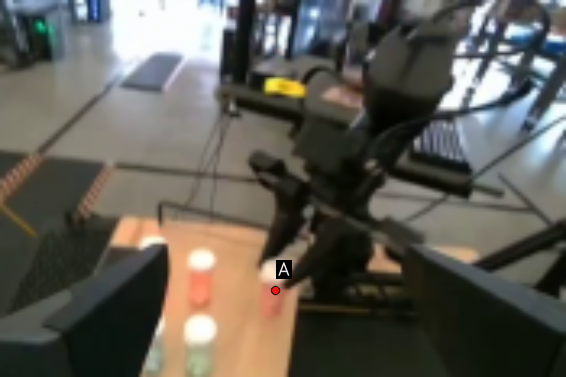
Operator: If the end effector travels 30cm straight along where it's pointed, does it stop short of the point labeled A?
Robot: No.
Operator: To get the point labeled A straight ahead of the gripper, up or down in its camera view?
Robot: down
